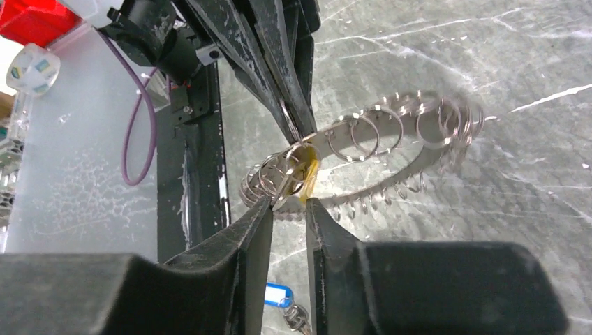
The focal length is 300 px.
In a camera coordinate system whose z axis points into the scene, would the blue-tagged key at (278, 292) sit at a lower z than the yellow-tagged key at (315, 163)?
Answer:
no
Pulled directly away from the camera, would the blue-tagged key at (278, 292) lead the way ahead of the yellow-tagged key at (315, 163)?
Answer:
yes
